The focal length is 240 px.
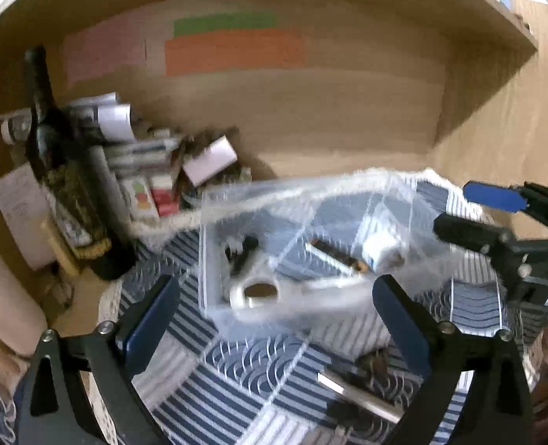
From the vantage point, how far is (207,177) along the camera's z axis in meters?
0.317

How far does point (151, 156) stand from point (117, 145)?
5.4cm

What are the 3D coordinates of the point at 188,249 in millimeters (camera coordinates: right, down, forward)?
(-107, 34, 284)

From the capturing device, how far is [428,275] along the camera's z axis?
0.654 ft

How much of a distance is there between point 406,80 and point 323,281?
1.281ft

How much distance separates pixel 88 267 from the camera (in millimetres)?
266

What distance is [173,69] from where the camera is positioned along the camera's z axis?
0.272 meters

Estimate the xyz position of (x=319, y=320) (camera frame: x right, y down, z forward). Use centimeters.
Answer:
(4.2, 9.1, 20.4)

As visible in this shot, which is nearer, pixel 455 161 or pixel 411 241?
pixel 411 241

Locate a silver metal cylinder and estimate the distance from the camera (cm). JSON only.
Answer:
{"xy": [359, 392], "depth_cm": 15.3}

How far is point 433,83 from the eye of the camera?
339 millimetres

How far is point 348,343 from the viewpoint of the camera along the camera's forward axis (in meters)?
0.200

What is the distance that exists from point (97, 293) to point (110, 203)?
0.119 m

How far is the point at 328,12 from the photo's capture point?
0.816ft

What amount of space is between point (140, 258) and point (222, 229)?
0.389 feet

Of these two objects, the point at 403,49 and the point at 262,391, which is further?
the point at 403,49

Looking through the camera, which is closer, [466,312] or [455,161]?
[466,312]

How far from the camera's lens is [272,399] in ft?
0.534
